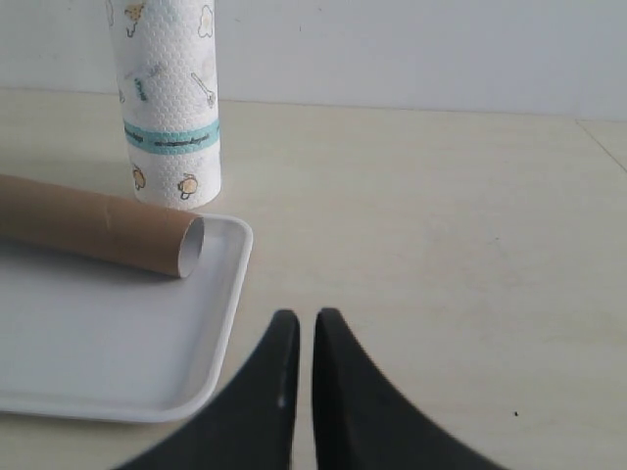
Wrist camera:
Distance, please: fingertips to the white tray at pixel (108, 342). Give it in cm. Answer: 24.8
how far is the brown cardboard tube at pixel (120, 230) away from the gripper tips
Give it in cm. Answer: 27.3
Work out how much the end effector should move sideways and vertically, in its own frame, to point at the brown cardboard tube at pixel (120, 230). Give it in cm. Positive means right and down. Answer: [-13.7, 6.3]
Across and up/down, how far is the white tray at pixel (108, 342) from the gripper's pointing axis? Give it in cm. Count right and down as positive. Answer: [-13.3, 12.0]
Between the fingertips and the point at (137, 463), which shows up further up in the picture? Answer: the fingertips
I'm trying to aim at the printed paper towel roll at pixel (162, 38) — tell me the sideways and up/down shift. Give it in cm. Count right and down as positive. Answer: [-10.8, -6.8]
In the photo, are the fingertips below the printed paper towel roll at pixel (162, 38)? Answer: yes
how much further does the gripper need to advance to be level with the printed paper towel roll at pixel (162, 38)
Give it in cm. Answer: 28.6
